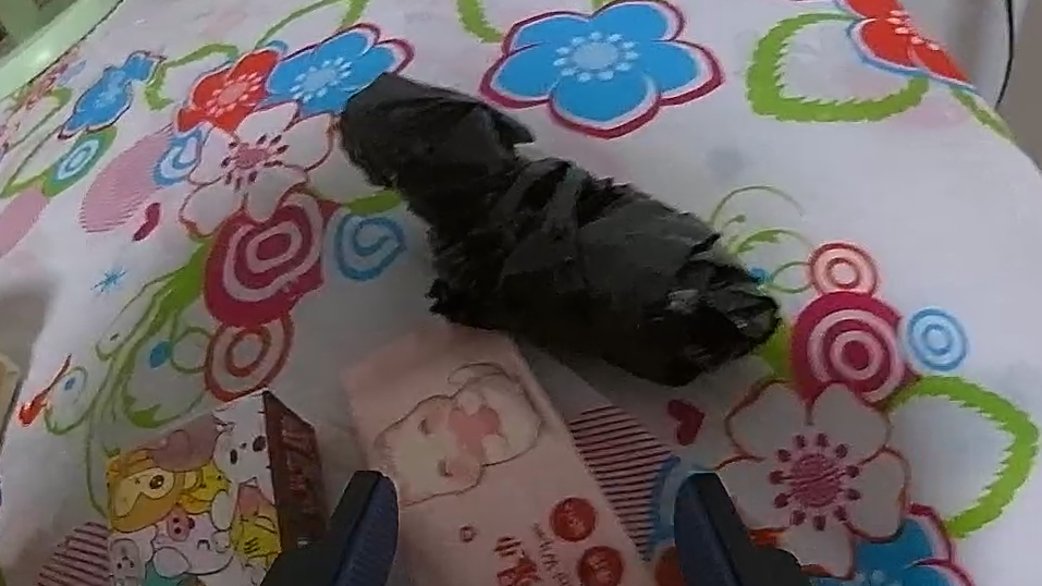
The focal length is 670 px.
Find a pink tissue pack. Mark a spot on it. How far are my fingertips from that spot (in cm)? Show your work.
Where the fingertips would meet: at (539, 504), depth ~ 12.9 cm
Pink tissue pack: at (512, 538), depth ~ 12.2 cm
Ahead = object depth - fingertip depth = 12.2 - 12.9 = -0.7 cm
Right of the fingertips ~ -0.5 cm
Down from the fingertips ~ 0.5 cm
Distance = sqrt(ahead**2 + right**2 + down**2) = sqrt((-0.7)**2 + (-0.5)**2 + 0.5**2) = 1.0 cm
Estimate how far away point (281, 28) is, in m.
0.293
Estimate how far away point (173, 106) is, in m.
0.274
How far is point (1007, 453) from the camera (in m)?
0.114
